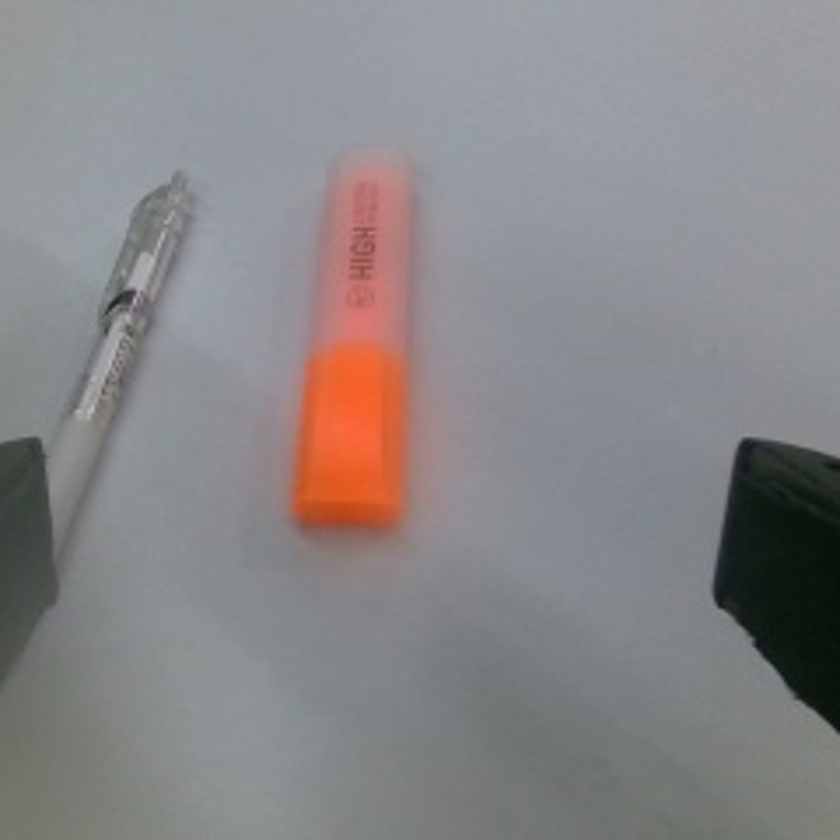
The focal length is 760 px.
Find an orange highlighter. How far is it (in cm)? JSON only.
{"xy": [351, 428], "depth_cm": 16.8}
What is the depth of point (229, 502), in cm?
17.7
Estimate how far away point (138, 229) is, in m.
0.222
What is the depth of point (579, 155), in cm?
23.1
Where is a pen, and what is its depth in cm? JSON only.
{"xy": [162, 215], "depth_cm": 22.3}
